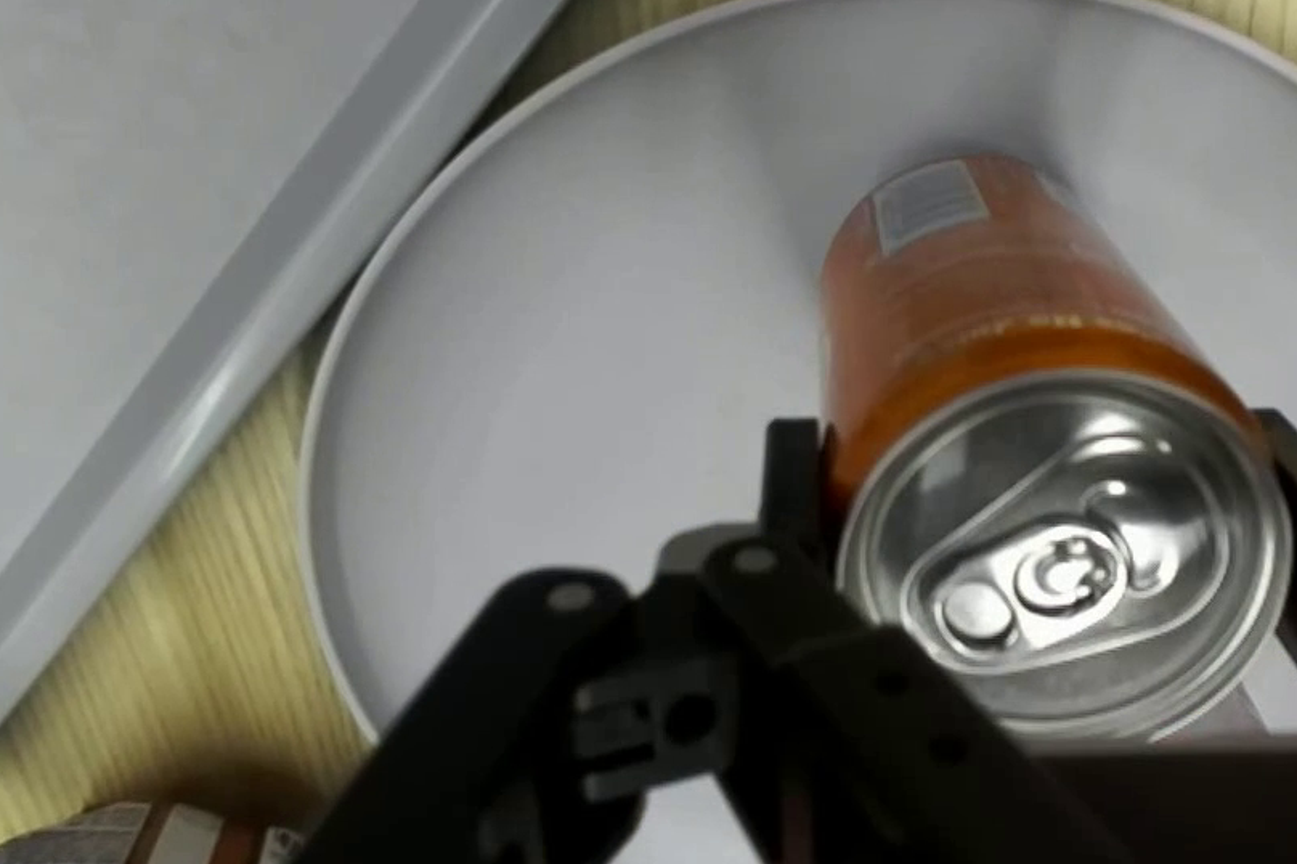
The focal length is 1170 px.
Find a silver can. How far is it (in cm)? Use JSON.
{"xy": [1066, 533], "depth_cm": 14.2}
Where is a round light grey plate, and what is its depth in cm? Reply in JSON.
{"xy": [567, 362], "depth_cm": 24.9}
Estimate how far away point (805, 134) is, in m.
0.227
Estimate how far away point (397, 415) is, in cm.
24.6
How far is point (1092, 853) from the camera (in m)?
0.073
